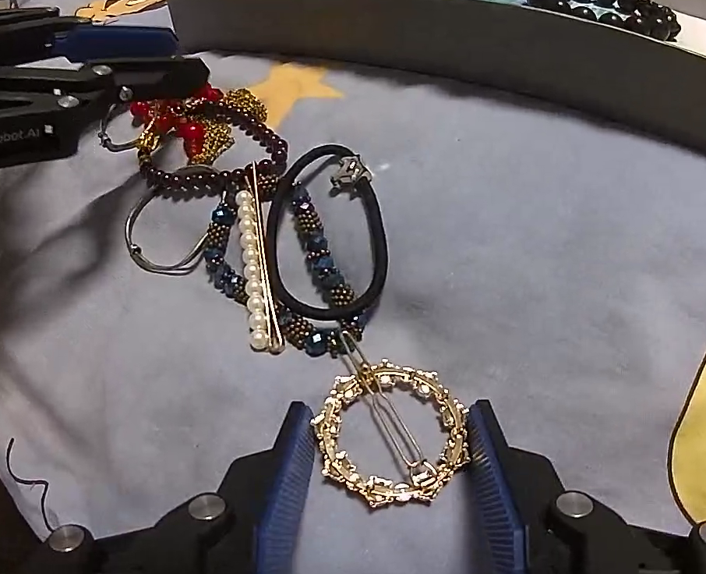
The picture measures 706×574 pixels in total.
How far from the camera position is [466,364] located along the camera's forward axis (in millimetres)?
123

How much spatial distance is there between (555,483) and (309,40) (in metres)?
0.195

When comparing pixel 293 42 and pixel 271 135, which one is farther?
pixel 293 42

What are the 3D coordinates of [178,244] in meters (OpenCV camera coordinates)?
(-0.065, -0.016, 0.171)

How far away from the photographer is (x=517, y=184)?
5.44 inches

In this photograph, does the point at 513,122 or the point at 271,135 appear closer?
the point at 513,122

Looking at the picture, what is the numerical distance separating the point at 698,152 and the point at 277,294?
15.1 centimetres

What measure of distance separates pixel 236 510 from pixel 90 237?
0.496ft

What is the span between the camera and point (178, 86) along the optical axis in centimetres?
17.0

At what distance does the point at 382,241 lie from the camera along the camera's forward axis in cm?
14.3

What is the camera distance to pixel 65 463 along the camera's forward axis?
13.0 cm

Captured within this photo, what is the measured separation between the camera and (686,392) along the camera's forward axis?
0.098 m

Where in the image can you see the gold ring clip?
[390, 444]

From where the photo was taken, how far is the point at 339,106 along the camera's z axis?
0.579 ft

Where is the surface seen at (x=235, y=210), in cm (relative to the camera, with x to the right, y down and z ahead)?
(-4.2, -2.7, 16.6)

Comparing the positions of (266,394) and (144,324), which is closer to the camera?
(266,394)

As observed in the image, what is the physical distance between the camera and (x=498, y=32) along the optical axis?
146 mm

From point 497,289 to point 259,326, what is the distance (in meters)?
0.070
